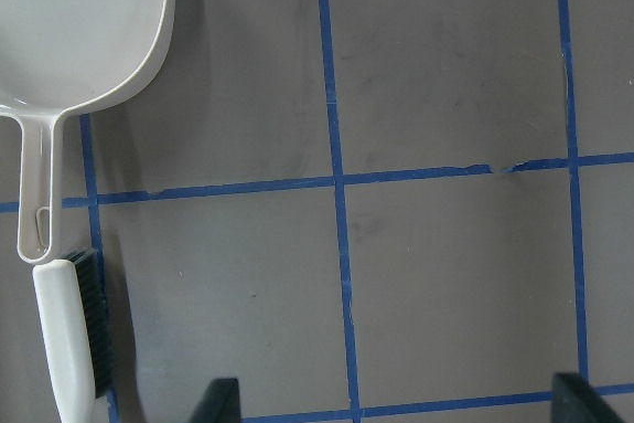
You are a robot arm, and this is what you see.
The horizontal offset in the image from the tool tip to the handle at x=42, y=134 is 29 cm to the left.
Relative to the camera, the handle at x=42, y=134 sits at a depth of 45 cm.
Aiming the end effector at the handle at x=42, y=134 requires, in the camera image, a move up.
